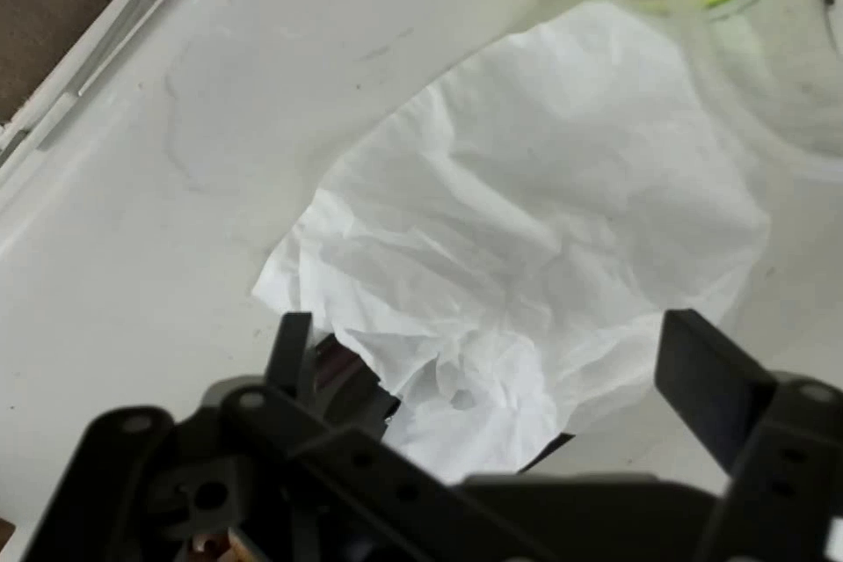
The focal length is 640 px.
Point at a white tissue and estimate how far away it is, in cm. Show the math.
Location: (534, 213)
Edges: (379, 375), (695, 93)
Apparent size = √((695 − 379)² + (375 − 93)²) = 424 px
Physical size ≈ 13.7 cm
Depth = focal length × physical size / apparent size = 640 × 13.7 / 424 = 20.7 cm
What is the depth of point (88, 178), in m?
0.19
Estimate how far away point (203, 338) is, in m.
0.22
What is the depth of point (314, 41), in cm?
18.0
